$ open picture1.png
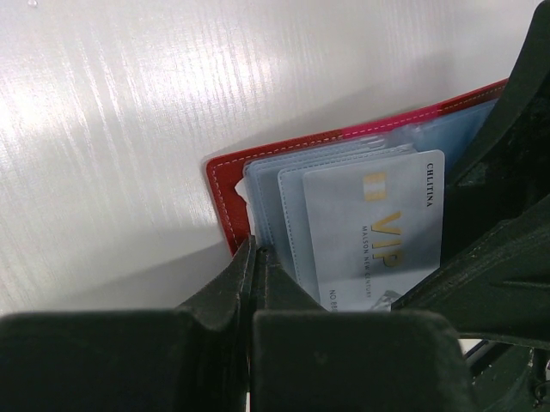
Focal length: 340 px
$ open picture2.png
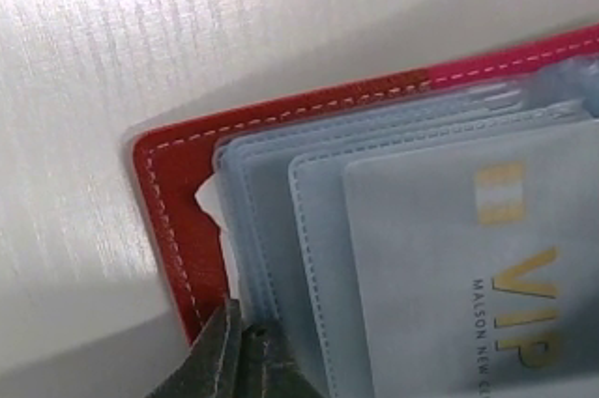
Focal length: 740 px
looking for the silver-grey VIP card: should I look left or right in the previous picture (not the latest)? Right
